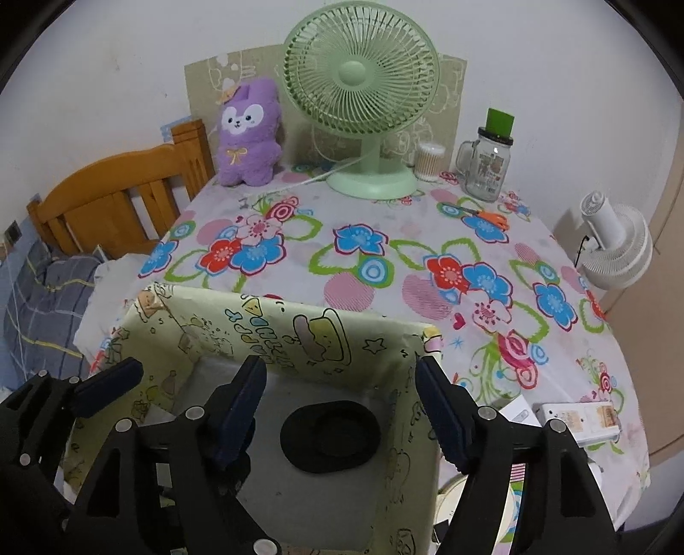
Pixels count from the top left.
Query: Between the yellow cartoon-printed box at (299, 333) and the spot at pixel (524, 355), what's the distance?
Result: 23.2 cm
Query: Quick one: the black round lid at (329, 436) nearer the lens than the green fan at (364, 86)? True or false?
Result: true
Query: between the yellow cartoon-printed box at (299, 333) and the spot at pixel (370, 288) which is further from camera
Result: the spot at pixel (370, 288)
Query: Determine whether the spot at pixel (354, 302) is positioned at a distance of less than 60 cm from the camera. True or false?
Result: true
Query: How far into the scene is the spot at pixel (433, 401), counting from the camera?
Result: 8.6 cm
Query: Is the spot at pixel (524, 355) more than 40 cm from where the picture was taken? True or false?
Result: false
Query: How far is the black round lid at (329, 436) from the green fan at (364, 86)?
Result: 37.0 cm
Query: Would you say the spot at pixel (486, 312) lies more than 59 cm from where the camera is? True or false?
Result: false
